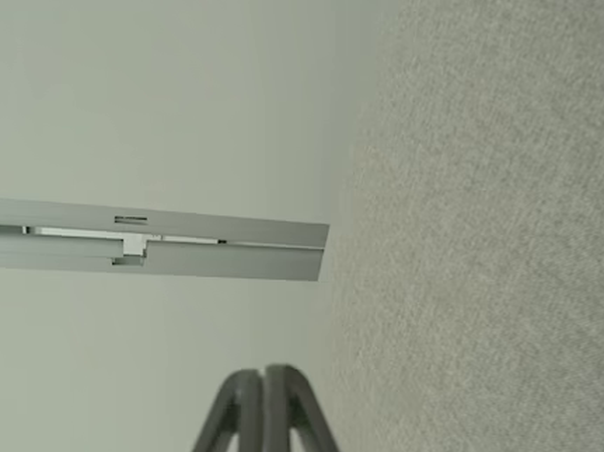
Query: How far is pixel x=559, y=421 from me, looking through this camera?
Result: 20.3 cm
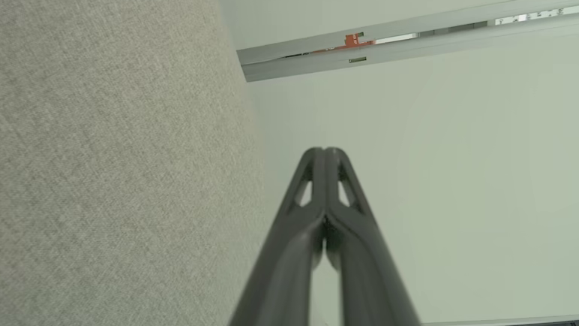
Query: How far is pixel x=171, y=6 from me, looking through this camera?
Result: 27.1 cm
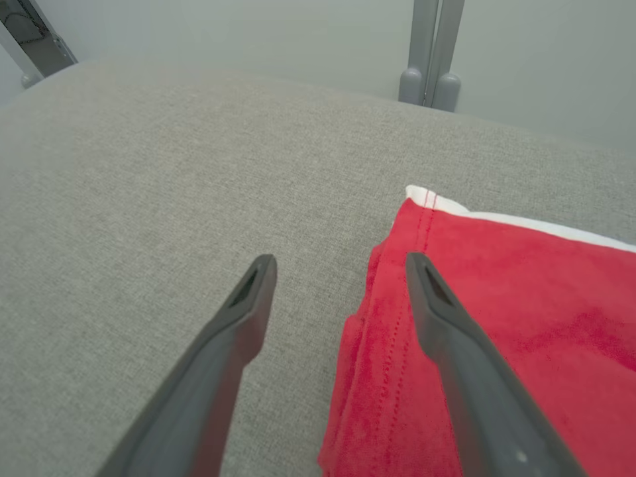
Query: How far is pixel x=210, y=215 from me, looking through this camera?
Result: 23.5 cm
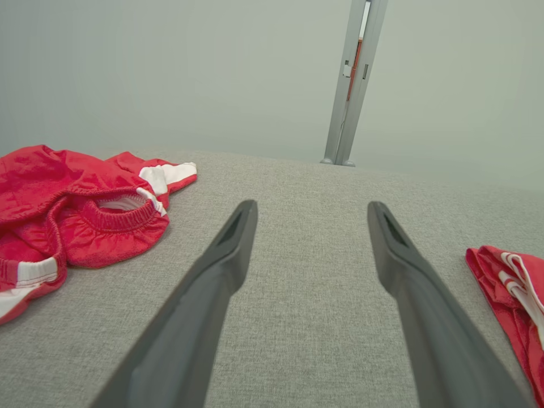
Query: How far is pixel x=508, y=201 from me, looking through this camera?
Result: 38.7 cm
